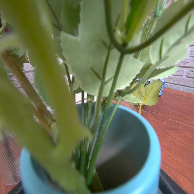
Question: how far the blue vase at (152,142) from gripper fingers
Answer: 0.051m from the fingertips.

